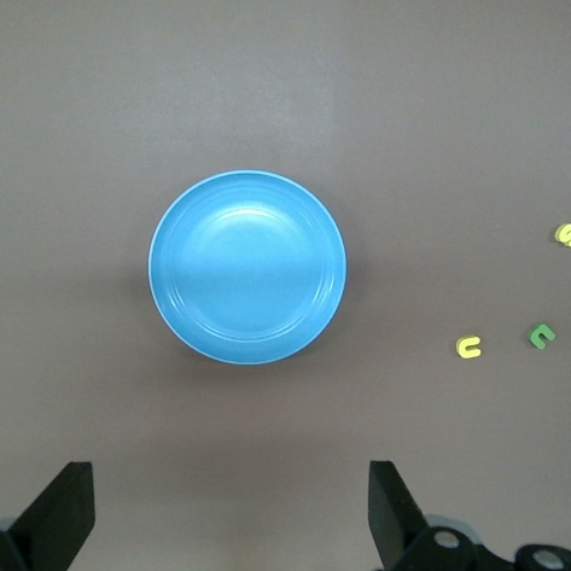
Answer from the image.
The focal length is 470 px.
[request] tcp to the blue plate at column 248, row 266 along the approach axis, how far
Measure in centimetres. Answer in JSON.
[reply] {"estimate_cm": 32.4}
